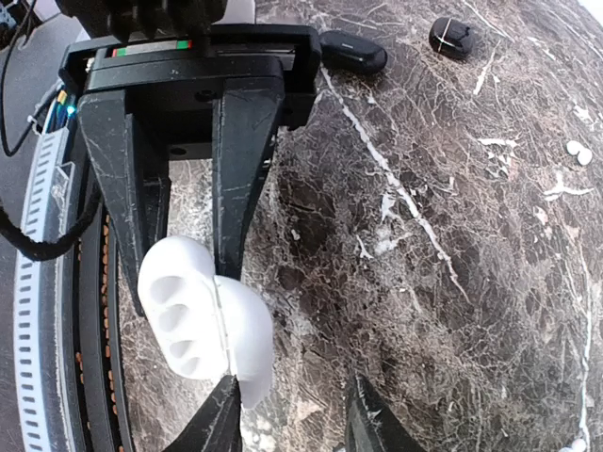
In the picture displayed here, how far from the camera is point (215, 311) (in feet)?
0.29

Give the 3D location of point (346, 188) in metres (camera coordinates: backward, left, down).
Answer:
(-0.224, -0.038, -0.027)

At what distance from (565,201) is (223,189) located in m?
0.27

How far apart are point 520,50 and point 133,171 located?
397 mm

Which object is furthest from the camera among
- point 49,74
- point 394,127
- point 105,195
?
point 49,74

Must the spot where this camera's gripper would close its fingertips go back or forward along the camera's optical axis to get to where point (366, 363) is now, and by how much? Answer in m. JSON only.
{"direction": "forward", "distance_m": 0.089}

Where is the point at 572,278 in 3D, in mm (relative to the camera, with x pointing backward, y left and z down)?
(-182, -216, 40)

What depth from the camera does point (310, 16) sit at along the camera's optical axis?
0.30 meters

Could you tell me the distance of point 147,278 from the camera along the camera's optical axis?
0.282ft

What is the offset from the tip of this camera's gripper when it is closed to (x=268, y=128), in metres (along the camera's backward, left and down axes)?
(-0.004, 0.008, -0.083)

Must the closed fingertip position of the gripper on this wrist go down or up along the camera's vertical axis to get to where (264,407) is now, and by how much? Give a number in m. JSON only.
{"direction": "down", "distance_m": 0.060}

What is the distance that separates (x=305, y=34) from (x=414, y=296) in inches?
6.43

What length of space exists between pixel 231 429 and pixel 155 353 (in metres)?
0.14

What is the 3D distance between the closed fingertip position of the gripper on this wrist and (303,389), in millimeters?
99

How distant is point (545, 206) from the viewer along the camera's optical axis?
203 millimetres

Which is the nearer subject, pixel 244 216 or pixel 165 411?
pixel 244 216

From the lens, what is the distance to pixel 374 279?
0.20 meters

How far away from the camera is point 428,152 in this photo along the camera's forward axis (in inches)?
8.98

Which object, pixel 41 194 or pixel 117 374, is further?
pixel 41 194

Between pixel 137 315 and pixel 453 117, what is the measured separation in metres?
0.29

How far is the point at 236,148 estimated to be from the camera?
0.10m

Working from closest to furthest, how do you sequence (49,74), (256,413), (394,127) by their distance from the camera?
(256,413) → (394,127) → (49,74)

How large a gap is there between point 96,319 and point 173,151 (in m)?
0.15

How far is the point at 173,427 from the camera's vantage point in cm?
17.7

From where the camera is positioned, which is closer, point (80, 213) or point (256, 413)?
point (256, 413)

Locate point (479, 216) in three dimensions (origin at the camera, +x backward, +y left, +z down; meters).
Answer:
(-0.207, -0.135, -0.008)

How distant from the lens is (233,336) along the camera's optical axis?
0.279 ft
